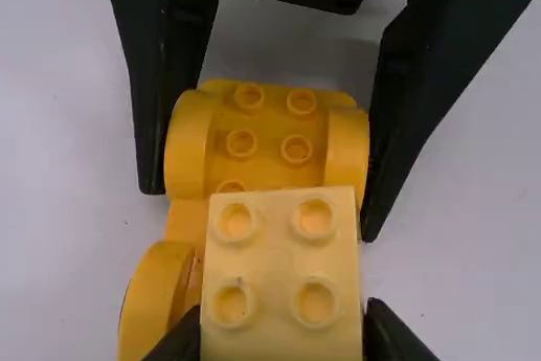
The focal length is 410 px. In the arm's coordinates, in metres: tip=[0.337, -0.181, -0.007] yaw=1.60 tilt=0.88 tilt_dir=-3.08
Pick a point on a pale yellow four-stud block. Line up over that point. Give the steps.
Pale yellow four-stud block: pixel (280, 260)
Where the gripper would land: (287, 323)
Error right in the image ≈ -0.001 m
Error up in the image ≈ 0.011 m
Image right, in the arm's axes = (cos(yaw), sin(yaw)) = (cos(1.60), sin(1.60)) = (-0.029, 1.000)
Image up, in the arm's axes = (-sin(yaw), cos(yaw)) = (-1.000, -0.029)
Move = error right * image right + error up * image up = -0.001 * (-0.029, 1.000) + 0.011 * (-1.000, -0.029) = (-0.011, -0.001) m
Target = tip + move = (0.337, -0.181) + (-0.011, -0.001) = (0.326, -0.182) m
Length of the move = sqrt((-0.011)^2 + (-0.001)^2) = 0.011 m
Lined up before the move (within 0.02 m)? 0.011 < 0.02, so yes
